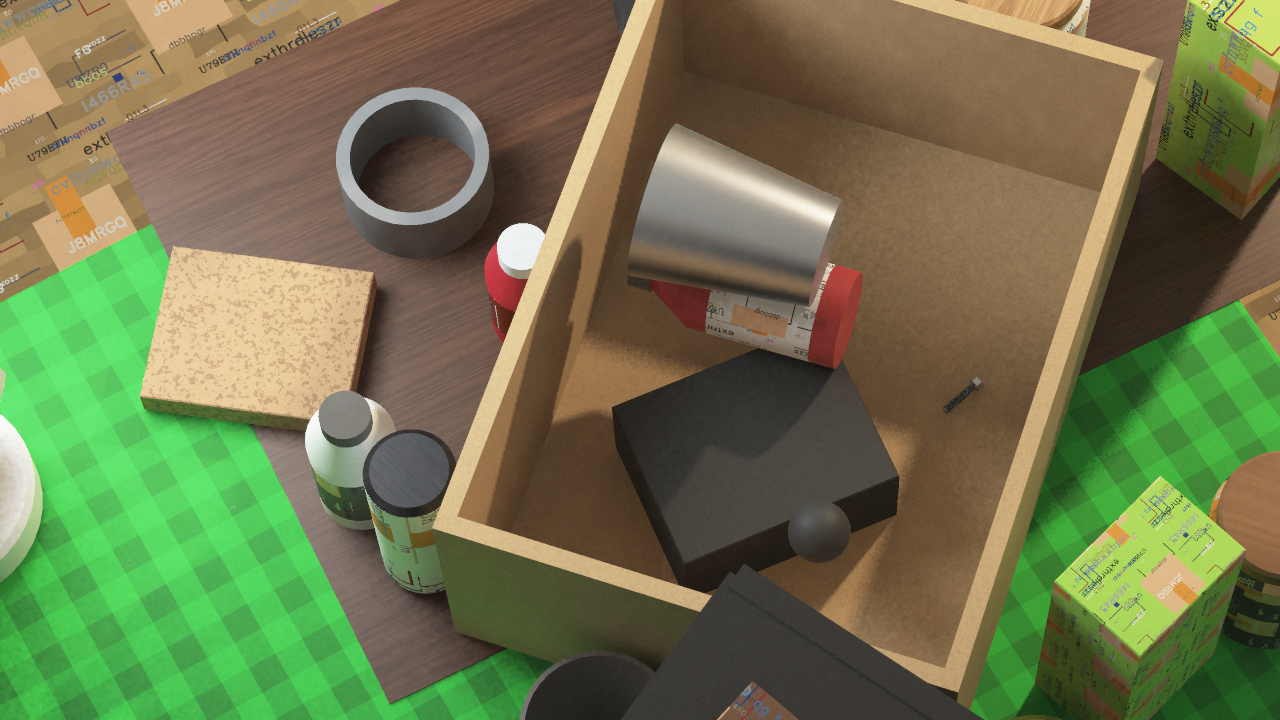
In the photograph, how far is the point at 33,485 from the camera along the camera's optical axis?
2330 mm

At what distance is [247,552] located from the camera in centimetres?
234.3

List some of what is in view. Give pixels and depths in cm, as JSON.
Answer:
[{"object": "bottle", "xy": [345, 454], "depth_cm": 226.1}, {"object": "box", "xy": [1138, 609], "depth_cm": 213.0}]

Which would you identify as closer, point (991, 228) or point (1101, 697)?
point (1101, 697)

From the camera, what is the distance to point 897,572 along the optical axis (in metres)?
2.32

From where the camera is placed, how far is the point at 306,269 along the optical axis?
2.39m

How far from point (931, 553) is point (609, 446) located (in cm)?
20.2

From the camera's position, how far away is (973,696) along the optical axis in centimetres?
228.3

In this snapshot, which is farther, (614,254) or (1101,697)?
(614,254)

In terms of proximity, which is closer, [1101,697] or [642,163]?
[1101,697]

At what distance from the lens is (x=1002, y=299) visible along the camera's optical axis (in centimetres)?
238.8

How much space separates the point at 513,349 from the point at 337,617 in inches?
8.91

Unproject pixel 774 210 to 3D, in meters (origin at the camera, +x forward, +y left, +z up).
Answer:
(2.203, -0.075, 0.083)

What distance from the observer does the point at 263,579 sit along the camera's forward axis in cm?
233.6

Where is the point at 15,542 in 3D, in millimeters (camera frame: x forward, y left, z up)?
(2316, 366, -107)

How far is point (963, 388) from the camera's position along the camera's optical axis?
7.763ft

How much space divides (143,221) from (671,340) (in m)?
0.88

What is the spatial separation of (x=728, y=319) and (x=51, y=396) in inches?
16.67
